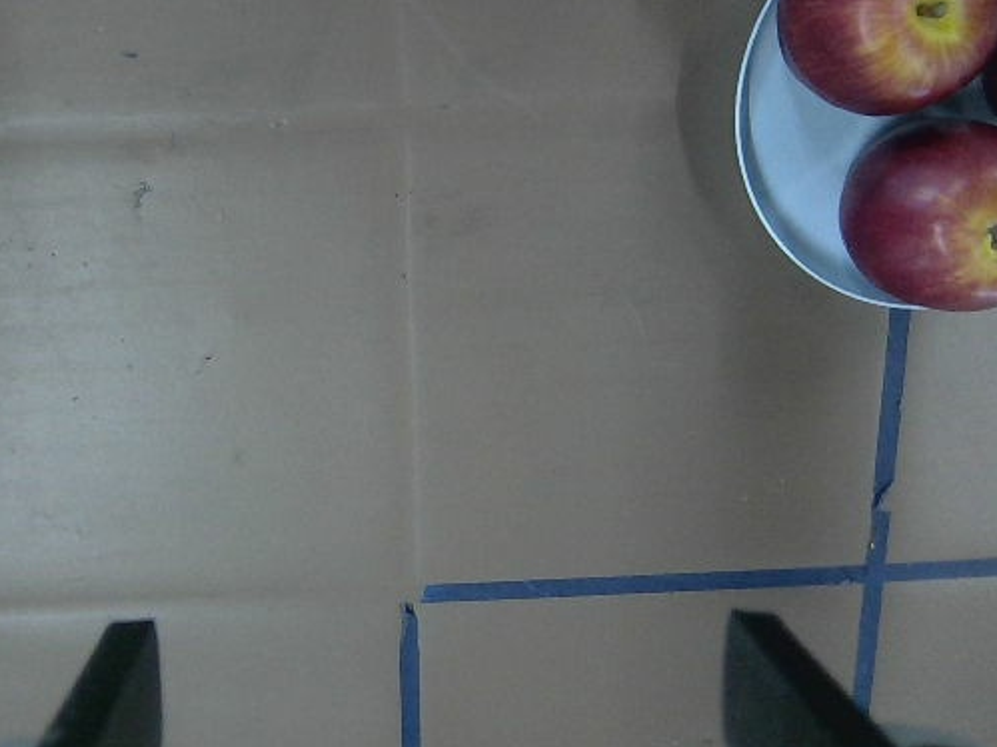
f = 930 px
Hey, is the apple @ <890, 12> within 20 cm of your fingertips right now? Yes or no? No.
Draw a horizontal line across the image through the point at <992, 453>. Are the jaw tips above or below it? Below.
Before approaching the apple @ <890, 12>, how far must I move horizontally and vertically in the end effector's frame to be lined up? 17.5 cm right / 14.5 cm up.
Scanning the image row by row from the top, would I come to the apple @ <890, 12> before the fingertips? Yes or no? Yes.
